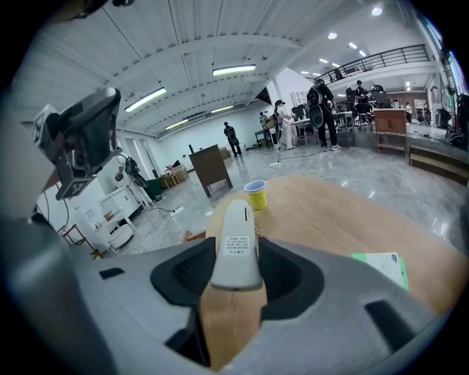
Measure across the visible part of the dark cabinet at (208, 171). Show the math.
Actual size ≈ 46.5 cm
Endpoints: (197, 177), (224, 165)
Apparent size = √((224 - 197)² + (177 - 165)²) = 30 px
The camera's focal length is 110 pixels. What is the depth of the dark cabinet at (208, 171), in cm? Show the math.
Distance from the camera = focal length · actual size / apparent size = 110 · 46.5 / 30 = 170.5 cm
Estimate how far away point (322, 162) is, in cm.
156.3
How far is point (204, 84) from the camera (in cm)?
277.8
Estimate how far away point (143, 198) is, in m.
2.39
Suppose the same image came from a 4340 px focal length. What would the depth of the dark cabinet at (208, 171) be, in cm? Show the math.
Distance from the camera = focal length · actual size / apparent size = 4340 · 46.5 / 30 = 6727.0 cm
